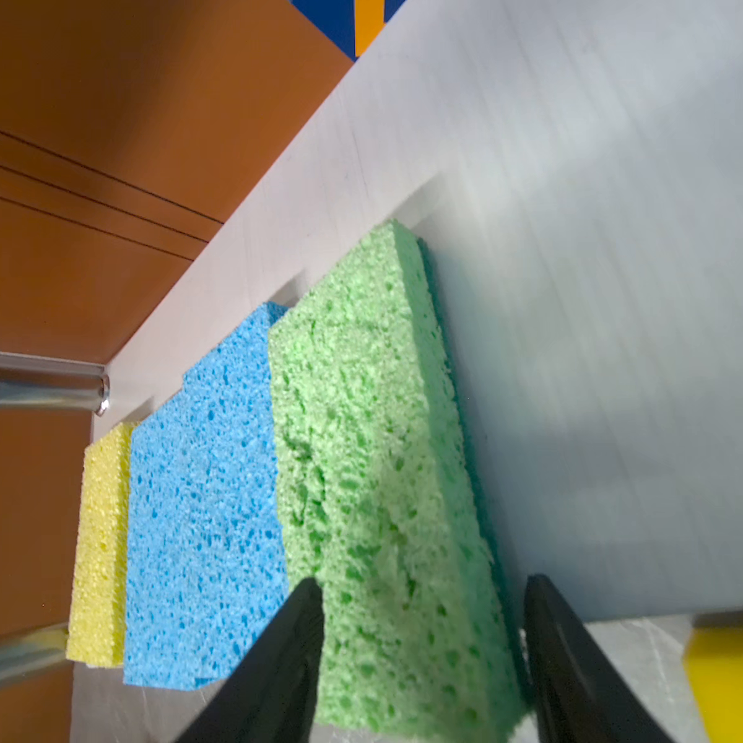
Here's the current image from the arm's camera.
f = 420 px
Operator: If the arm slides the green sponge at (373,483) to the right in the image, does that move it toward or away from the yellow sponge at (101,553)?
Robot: Away from.
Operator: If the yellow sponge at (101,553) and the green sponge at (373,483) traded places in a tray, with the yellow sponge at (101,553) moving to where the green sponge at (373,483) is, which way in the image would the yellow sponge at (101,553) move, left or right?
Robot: Right.
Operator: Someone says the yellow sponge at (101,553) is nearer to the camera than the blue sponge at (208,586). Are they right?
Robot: No.
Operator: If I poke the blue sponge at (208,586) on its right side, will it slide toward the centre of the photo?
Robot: No.
